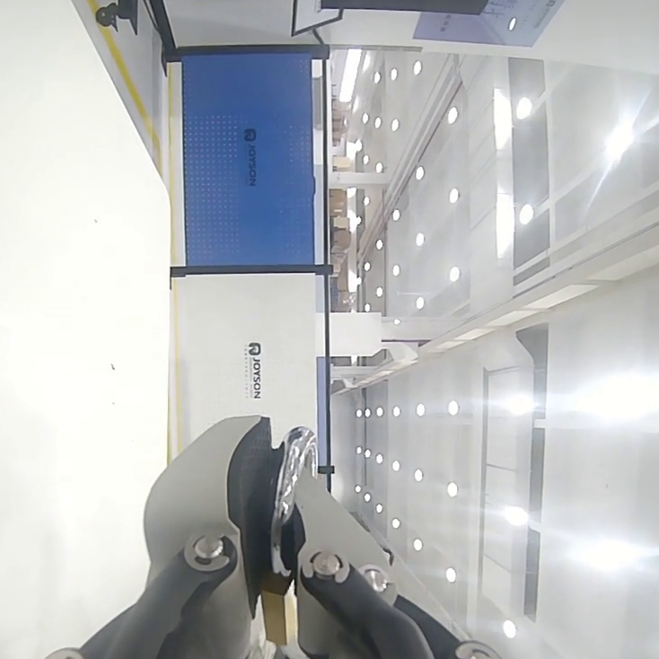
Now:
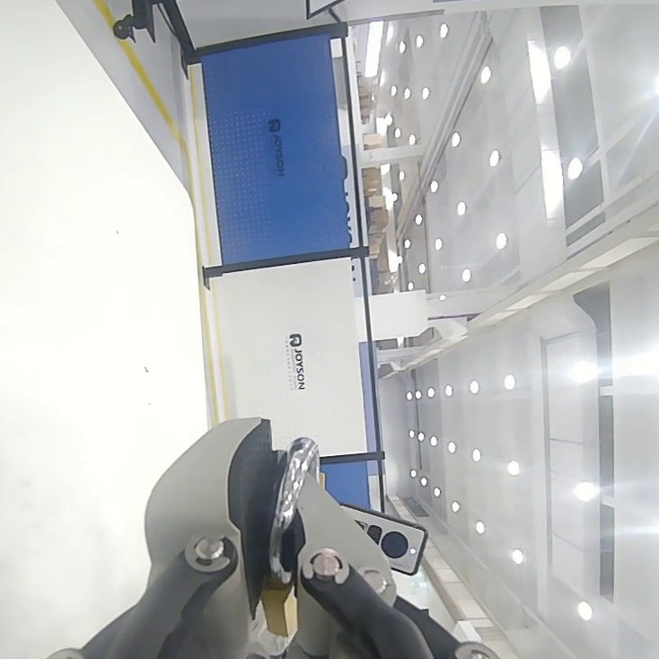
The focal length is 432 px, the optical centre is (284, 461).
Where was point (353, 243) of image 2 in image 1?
[317, 260]
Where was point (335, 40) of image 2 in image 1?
[316, 61]
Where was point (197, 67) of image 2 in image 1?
[176, 66]
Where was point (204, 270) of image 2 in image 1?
[170, 270]
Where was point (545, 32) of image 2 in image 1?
[510, 82]
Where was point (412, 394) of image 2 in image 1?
[362, 412]
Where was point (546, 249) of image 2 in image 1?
[494, 286]
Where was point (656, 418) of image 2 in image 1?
[583, 452]
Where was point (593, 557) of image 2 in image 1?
[519, 578]
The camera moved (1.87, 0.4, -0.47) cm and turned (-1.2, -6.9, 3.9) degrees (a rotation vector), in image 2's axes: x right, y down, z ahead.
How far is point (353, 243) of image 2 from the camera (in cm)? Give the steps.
Match in image 1: (317, 260)
Lens distortion: small
Without the rotation = (317, 260) rotated by (1.2, 6.9, -3.9) degrees = (356, 242)
Parallax in x = 356 - 353 = 3 px, too small to triangulate
Depth ≈ 269.4 cm
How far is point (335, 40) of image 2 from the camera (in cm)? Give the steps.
Match in image 1: (316, 61)
Lens distortion: too large to triangulate
Depth ≈ 257.7 cm
